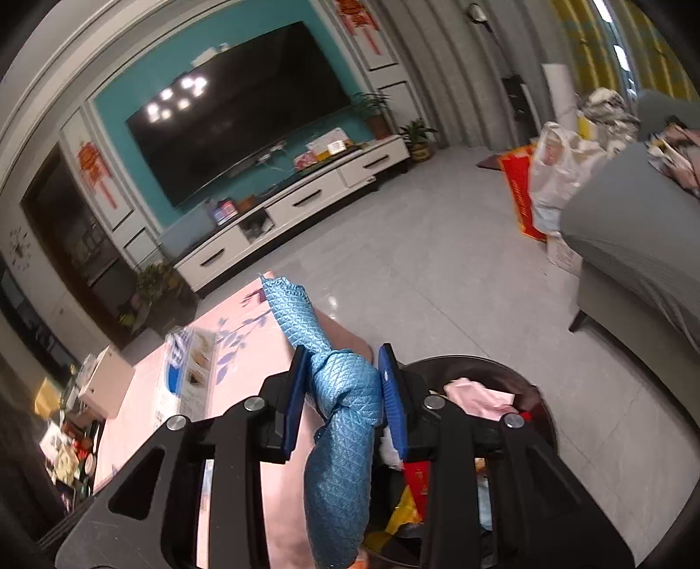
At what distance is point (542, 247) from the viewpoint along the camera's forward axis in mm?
837

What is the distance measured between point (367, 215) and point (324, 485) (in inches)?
68.79

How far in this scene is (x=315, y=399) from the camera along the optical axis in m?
0.108

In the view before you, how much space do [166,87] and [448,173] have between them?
2324 mm

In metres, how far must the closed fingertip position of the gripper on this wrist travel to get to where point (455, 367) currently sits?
0.190

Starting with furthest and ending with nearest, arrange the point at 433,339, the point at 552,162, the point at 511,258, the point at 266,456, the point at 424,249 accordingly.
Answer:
the point at 424,249 > the point at 511,258 > the point at 433,339 > the point at 552,162 > the point at 266,456

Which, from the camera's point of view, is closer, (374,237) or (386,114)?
(374,237)

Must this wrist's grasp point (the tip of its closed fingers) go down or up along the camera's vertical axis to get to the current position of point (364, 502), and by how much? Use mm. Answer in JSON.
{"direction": "down", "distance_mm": 41}

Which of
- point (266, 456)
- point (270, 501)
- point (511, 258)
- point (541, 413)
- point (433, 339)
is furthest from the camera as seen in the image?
point (511, 258)

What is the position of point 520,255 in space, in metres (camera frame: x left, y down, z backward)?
(-0.660, -0.108, -0.870)

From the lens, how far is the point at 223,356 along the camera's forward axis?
465 millimetres

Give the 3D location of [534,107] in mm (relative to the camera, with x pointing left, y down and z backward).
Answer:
(-1089, -1024, -1019)

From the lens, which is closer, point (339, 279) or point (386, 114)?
point (339, 279)

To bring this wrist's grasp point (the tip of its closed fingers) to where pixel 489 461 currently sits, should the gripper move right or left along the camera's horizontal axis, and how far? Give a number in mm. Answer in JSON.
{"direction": "right", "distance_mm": 43}

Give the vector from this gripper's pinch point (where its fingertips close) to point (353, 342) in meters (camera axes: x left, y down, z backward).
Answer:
(-0.017, 0.134, -0.645)

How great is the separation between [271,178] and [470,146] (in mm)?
1766

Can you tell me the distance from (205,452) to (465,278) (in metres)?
0.993

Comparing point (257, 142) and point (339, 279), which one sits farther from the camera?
point (257, 142)

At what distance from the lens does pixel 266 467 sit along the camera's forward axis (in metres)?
0.253

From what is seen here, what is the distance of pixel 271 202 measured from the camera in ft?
5.973

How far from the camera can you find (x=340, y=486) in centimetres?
7.4

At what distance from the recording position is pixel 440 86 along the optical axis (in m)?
1.779

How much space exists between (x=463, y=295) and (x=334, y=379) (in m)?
0.870

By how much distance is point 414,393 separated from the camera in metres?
0.087

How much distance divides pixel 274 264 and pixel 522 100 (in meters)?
1.898

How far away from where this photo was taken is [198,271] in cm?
183.2

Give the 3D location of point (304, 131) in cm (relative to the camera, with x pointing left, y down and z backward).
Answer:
(34.1, -123.6, -190.9)
